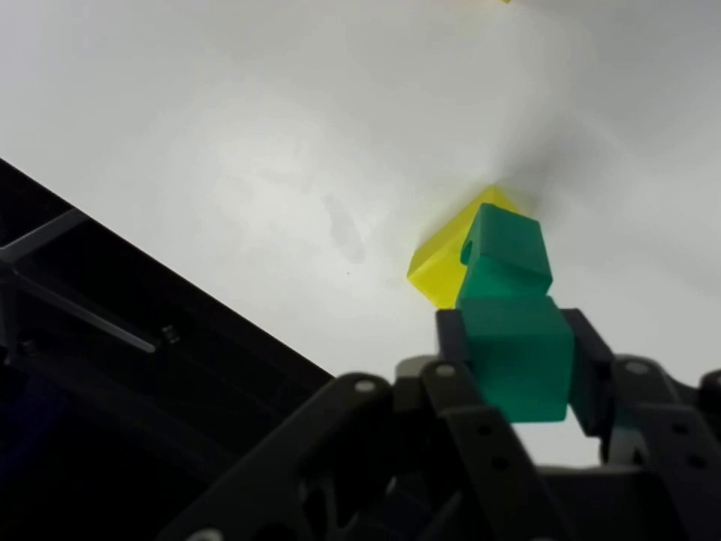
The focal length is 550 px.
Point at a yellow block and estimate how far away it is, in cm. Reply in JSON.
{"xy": [435, 269], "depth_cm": 27.4}
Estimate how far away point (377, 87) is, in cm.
26.8
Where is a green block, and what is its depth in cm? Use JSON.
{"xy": [519, 333], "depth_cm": 14.8}
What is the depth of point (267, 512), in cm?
8.5
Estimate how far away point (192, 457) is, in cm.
143.1
